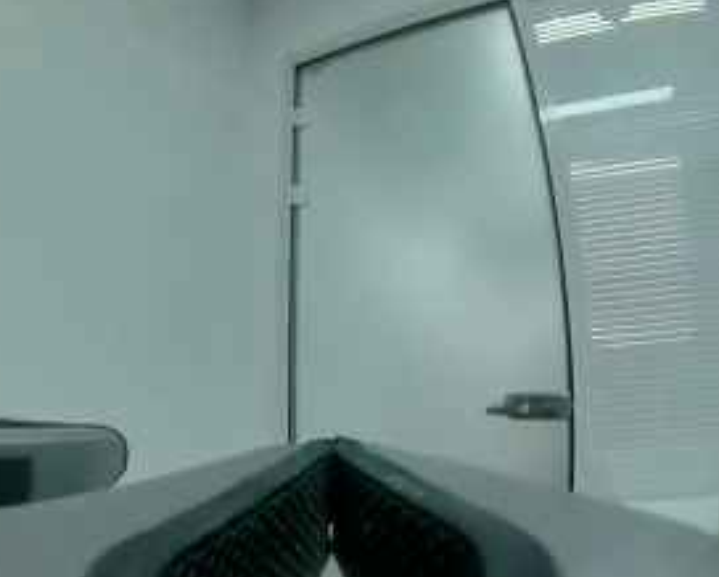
Q: From this vantage point, how far off is the door @ column 432, row 273, in meters? A rough figure will do.
A: 1.2
Q: Is the spot at pixel column 17, row 361 in front of the spot at pixel column 429, row 125, as seen from the camera?
A: Yes
Q: The spot at pixel column 321, row 366 — depth, in meters? A rough figure will do.
A: 1.4
Q: The spot at pixel column 379, row 427: how much farther than the spot at pixel column 572, row 144, in meters? A rough figure will do.
A: 0.2
Q: i need the depth for the spot at pixel column 281, row 186
I need it in meters. A rough figure will do.
A: 1.5
Q: What's the camera depth reading for the spot at pixel column 181, row 258, in meters? A rough figure will do.
A: 1.3
Q: How long would a straight line from the door @ column 432, row 273 to the spot at pixel column 379, row 427 be, in meters? A rough figure will do.
A: 0.5
